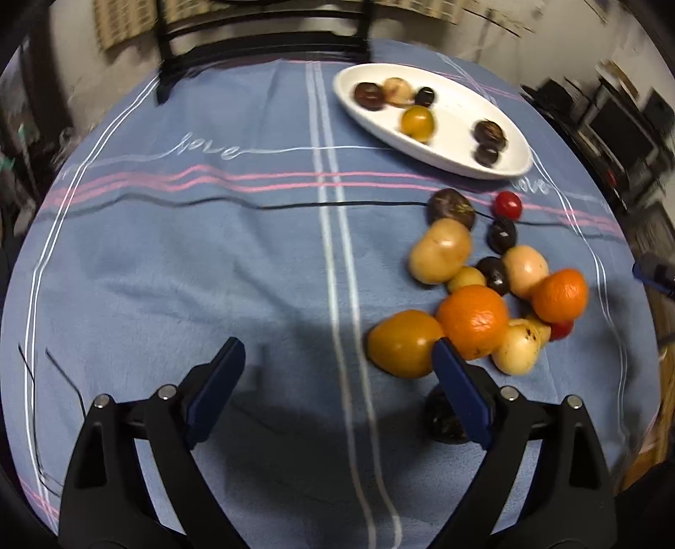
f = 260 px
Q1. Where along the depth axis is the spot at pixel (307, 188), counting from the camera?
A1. Looks like 20.0 centimeters.

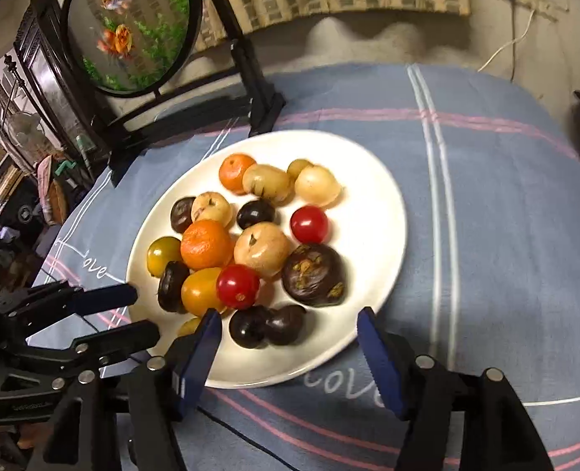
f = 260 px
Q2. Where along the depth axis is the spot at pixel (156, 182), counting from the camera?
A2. Looks like 35.7 centimeters.

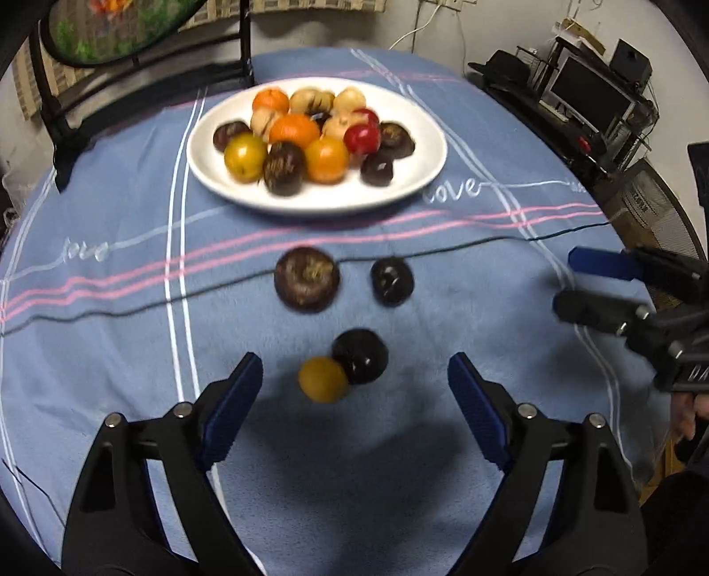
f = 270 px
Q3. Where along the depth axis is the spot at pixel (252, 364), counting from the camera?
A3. Looks like 10.2 centimeters.

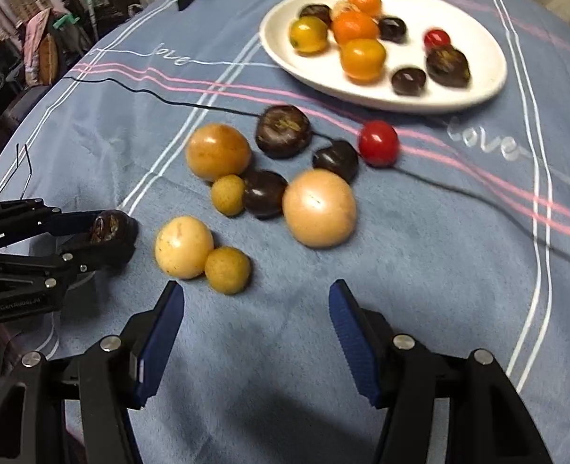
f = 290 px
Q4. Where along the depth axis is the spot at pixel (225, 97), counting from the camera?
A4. Looks like 25.1 centimeters.

